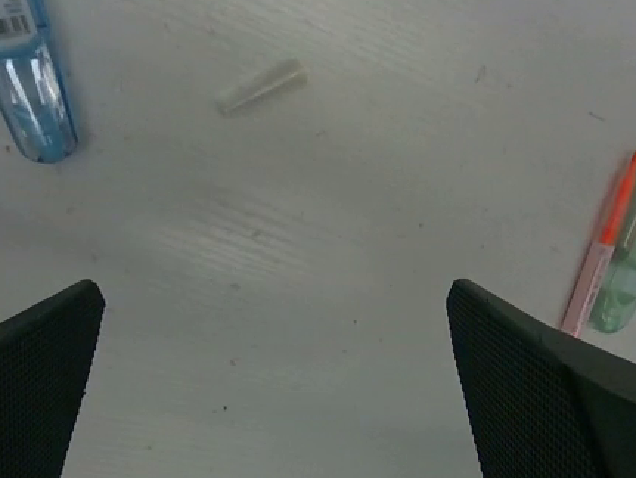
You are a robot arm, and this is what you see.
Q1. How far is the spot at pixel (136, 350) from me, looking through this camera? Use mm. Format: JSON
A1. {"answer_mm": 235}

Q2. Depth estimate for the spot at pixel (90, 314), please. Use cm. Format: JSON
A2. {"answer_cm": 14.6}

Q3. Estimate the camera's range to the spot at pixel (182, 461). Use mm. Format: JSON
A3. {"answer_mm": 257}

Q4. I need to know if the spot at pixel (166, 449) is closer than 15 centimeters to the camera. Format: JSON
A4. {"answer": false}

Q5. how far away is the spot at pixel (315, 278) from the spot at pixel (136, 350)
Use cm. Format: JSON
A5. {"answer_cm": 8.0}

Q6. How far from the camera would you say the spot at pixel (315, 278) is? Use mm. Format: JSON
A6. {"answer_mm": 247}

